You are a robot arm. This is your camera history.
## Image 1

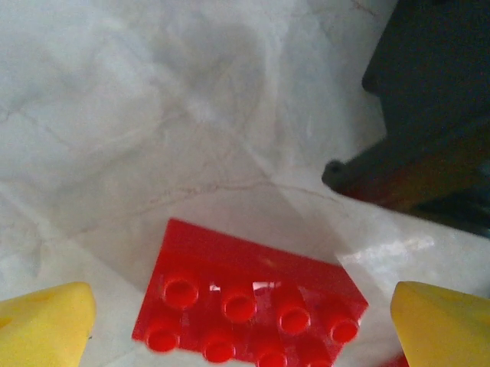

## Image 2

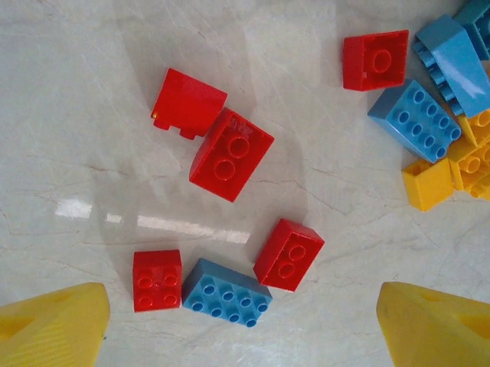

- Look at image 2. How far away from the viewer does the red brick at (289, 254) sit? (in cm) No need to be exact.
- 22 centimetres
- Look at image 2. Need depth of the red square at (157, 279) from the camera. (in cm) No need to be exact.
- 20 centimetres
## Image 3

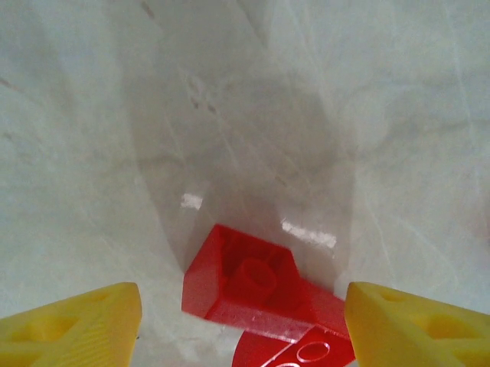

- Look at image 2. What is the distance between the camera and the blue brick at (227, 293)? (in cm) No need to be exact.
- 21 centimetres
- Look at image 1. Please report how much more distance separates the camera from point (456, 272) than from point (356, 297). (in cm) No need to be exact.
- 2 centimetres
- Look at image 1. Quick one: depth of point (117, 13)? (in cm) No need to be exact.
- 7 centimetres
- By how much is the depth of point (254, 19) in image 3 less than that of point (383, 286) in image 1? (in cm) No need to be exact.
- 4 centimetres
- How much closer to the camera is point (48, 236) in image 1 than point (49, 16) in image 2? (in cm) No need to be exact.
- 6 centimetres
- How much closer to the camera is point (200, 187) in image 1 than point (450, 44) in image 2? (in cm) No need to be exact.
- 9 centimetres
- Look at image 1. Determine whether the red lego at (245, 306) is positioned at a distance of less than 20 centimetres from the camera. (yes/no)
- Yes
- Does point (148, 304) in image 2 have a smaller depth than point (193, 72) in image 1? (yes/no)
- No
